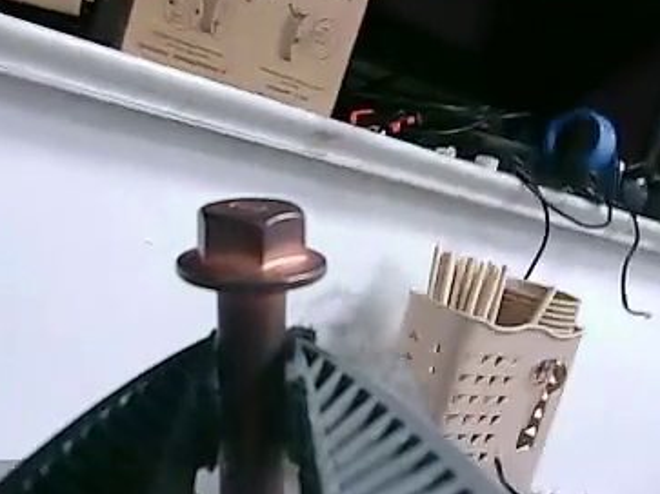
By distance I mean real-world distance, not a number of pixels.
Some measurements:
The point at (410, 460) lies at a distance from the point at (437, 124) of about 779 mm.
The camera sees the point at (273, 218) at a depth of 124 mm.
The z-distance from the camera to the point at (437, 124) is 859 mm.
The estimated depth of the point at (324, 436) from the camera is 106 mm.
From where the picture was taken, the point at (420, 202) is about 759 mm away.
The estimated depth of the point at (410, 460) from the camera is 102 mm.
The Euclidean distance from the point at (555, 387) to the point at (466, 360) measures 115 mm.
